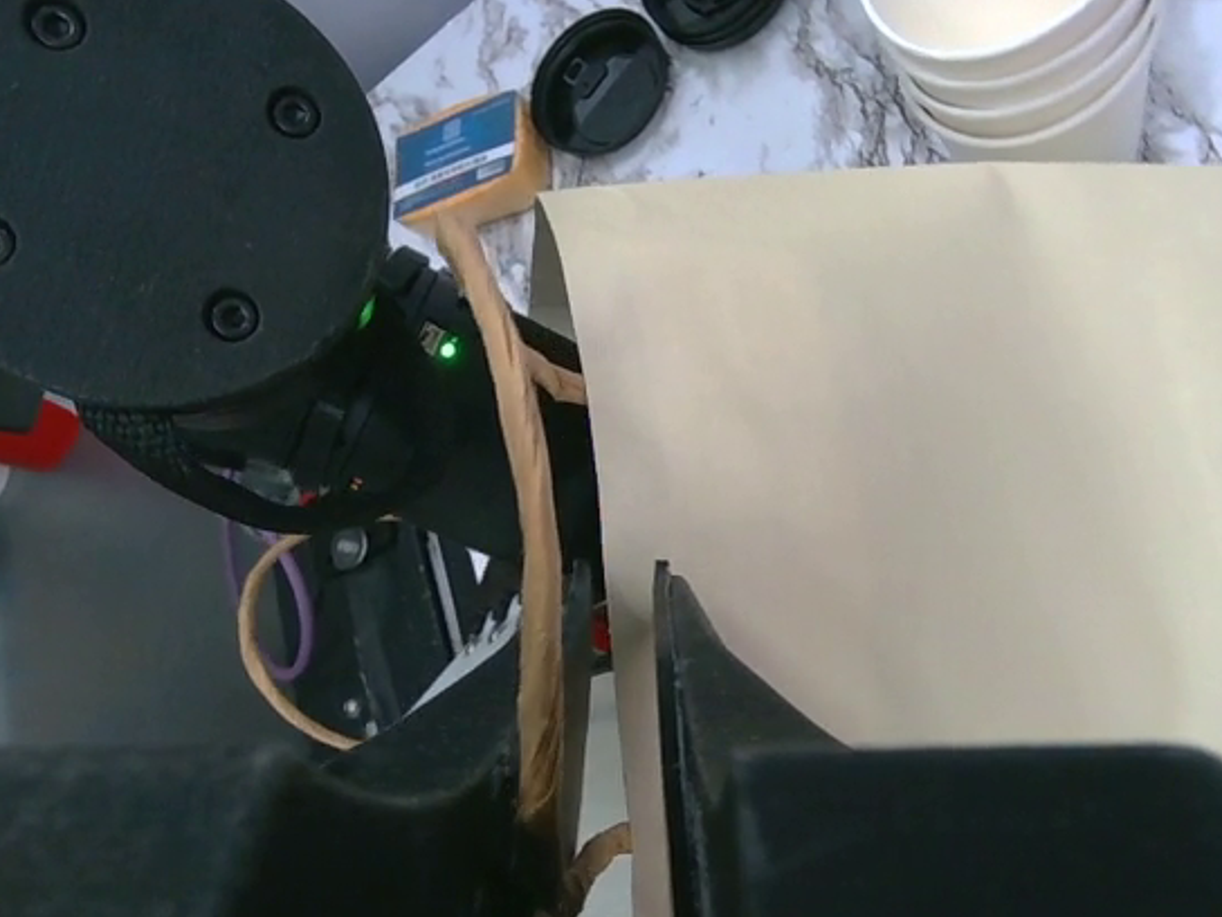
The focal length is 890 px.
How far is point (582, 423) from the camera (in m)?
0.20
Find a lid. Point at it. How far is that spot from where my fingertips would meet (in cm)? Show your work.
Where the fingertips would meet: at (623, 593), depth ≈ 14.9 cm
Lid: at (600, 79), depth ≈ 54.1 cm
Forward = object depth − fingertip depth = 54.1 − 14.9 = 39.2 cm
Right of the fingertips ≈ -3.0 cm
Down from the fingertips ≈ -26.4 cm
Straight-line distance = √(forward² + right² + down²) = √(39.2² + (-3.0)² + (-26.4)²) = 47.4 cm
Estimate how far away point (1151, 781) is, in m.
0.03
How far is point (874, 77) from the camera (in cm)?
45.9
